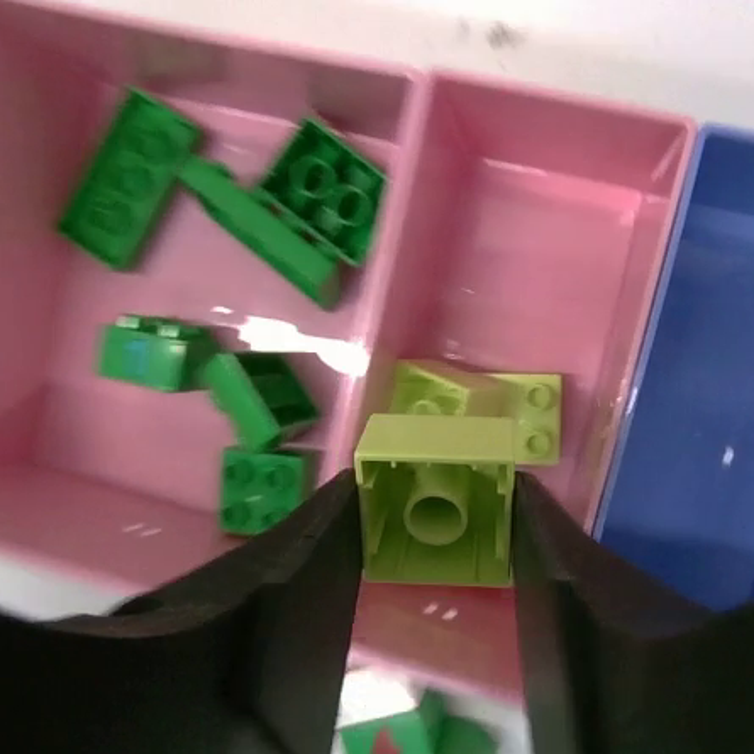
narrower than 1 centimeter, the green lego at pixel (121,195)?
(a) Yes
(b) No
b
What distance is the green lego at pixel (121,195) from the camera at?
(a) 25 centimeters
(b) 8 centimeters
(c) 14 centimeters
a
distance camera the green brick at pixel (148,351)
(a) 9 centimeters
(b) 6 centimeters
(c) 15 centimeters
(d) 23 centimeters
d
